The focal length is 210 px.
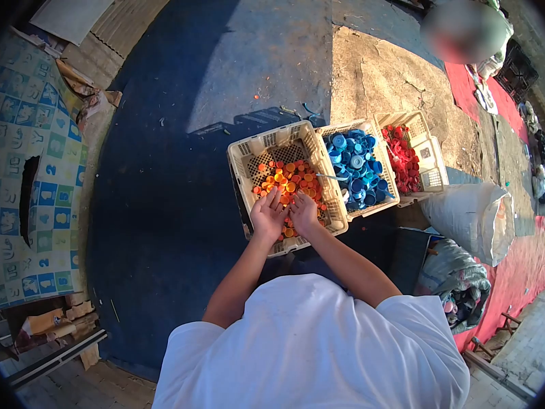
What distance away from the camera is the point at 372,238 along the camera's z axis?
1.548 metres

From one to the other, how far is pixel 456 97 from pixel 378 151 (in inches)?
87.70

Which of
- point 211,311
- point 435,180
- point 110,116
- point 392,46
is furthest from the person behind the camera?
point 392,46

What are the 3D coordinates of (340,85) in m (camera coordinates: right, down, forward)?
(0.567, -1.005, 1.495)

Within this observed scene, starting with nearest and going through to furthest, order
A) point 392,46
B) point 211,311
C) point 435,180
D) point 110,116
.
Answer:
point 211,311 < point 435,180 < point 110,116 < point 392,46

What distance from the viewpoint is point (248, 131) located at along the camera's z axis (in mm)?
1482

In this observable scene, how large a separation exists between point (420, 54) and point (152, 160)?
3232 millimetres

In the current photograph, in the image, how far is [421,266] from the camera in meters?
1.049

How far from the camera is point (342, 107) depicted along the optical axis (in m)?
1.489

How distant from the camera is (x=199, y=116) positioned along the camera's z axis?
1.465 metres

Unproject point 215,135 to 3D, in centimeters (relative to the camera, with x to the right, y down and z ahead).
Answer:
(-43.4, -52.4, 148.4)

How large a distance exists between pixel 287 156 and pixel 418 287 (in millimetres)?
1096

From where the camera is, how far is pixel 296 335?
231 millimetres

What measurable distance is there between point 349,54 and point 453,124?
4.565 ft

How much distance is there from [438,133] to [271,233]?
2.094 metres

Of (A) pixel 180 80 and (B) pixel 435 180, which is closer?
(B) pixel 435 180

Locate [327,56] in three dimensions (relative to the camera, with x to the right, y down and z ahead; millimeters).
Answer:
(506, -1371, 1533)

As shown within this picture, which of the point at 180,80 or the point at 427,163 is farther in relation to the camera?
the point at 180,80

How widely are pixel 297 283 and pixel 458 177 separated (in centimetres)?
218.2

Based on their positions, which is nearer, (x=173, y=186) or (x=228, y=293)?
(x=228, y=293)

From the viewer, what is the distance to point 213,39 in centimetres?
151.3

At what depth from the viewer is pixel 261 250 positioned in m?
0.515

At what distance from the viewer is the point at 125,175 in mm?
1500
